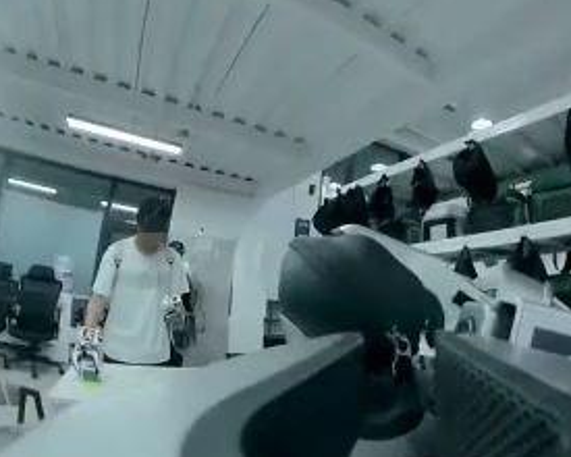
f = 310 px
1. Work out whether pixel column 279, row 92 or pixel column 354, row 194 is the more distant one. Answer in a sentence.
I think pixel column 279, row 92.
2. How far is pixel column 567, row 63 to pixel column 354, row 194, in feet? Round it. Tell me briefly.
Somewhere around 8 feet.
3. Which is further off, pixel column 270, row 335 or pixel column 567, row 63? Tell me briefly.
Probably pixel column 270, row 335.
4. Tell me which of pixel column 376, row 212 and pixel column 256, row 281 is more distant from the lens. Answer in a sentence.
My answer is pixel column 256, row 281.
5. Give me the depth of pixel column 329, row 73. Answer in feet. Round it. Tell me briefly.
8 feet, roughly.
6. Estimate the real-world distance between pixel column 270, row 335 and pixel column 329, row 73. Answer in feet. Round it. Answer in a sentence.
It's about 12 feet.
